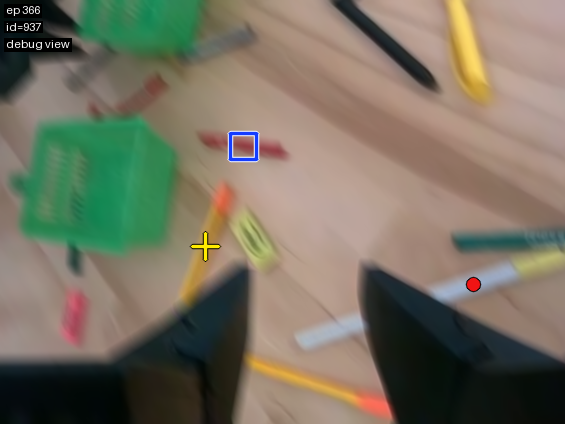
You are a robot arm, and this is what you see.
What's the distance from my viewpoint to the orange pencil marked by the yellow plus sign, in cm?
32.5 cm

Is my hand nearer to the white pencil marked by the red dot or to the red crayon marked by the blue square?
The white pencil

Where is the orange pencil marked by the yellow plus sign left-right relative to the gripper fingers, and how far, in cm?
Left: 6.9 cm

